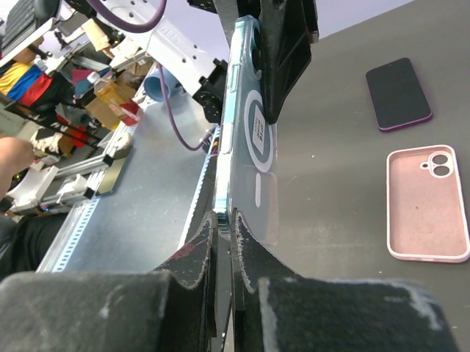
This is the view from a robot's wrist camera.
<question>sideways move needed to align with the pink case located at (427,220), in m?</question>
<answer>Should be 0.225 m to the right.</answer>
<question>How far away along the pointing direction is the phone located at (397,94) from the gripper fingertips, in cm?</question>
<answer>That'd be 30.6 cm.</answer>
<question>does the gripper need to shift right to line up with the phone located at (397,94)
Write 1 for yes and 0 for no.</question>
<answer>1</answer>
